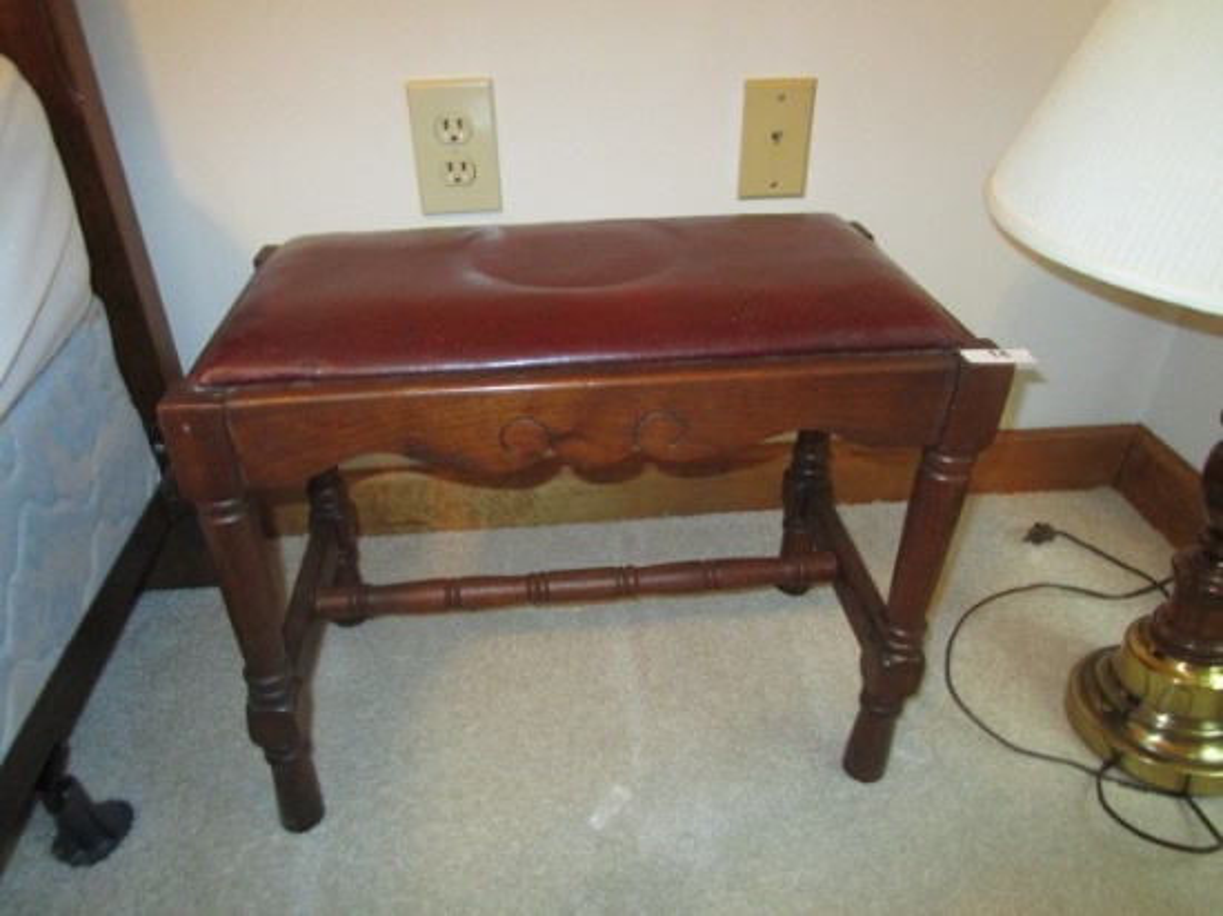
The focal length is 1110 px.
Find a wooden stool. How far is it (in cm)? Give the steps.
Pixel: (588, 403)
Edges: (167, 443), (1008, 383)
Size in the image = √((1008 − 167)² + (443 − 383)²) = 843 px
Physical size ≈ 54.5 cm
Depth = focal length × physical size ÷ size in the image = 1110 × 54.5 ÷ 843 = 71.8 cm
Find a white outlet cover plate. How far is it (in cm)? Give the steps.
Pixel: (461, 150)
Edges: (445, 81), (463, 212)
Size in the image = √((463 − 445)² + (212 − 81)²) = 132 px
Physical size ≈ 11.6 cm
Depth = focal length × physical size ÷ size in the image = 1110 × 11.6 ÷ 132 = 97.5 cm
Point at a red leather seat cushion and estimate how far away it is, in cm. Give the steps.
Pixel: (565, 296)
Edges: (219, 330), (912, 283)
Size in the image = √((912 − 219)² + (330 − 283)²) = 695 px
Physical size ≈ 45.7 cm
Depth = focal length × physical size ÷ size in the image = 1110 × 45.7 ÷ 695 = 73.0 cm
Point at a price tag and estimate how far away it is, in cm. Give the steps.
Pixel: (999, 356)
Edges: (961, 352), (1035, 359)
Size in the image = √((1035 − 961)² + (359 − 352)²) = 74 px
Physical size ≈ 4.7 cm
Depth = focal length × physical size ÷ size in the image = 1110 × 4.7 ÷ 74 = 70.5 cm
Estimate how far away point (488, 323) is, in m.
0.70
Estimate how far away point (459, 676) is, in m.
1.00
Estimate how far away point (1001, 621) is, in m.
1.06
